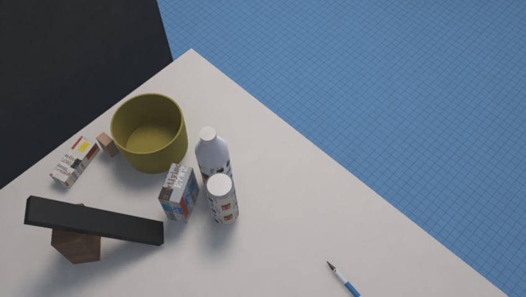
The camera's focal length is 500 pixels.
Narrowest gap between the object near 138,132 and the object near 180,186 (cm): 4.2
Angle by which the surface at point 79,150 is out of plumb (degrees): 90
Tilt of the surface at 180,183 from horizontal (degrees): 0
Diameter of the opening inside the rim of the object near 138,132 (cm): 14.2
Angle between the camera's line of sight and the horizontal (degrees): 60
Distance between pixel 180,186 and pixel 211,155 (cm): 8.5
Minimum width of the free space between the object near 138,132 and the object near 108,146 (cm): 0.8
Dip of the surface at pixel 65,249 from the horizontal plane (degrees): 90
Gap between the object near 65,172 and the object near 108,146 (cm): 0.6
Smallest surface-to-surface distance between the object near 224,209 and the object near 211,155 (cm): 2.0
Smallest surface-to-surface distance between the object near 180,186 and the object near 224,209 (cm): 4.2
